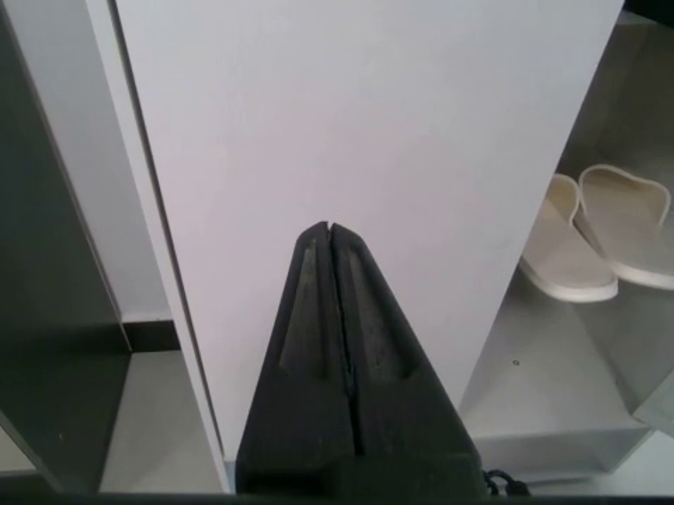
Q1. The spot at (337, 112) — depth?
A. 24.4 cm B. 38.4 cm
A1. A

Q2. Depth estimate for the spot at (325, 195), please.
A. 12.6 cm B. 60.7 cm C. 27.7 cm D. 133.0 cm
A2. C

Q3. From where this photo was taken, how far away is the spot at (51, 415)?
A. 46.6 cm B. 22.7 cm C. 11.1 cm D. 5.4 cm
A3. A

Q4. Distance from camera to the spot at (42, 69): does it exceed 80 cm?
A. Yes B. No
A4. B

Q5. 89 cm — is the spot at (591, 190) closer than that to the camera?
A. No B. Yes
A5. B

